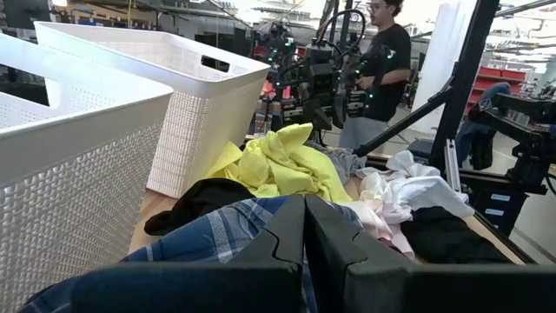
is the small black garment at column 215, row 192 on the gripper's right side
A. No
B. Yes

A

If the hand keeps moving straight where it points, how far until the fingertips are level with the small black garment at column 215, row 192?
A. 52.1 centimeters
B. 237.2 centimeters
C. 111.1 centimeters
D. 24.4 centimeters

D

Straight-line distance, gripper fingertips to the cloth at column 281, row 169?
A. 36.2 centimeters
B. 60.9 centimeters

A

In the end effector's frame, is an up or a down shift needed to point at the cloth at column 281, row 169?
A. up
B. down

B

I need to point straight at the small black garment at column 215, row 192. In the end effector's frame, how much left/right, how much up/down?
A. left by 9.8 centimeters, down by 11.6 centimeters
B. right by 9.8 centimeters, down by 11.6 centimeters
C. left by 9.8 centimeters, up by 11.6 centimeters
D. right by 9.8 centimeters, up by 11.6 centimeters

A

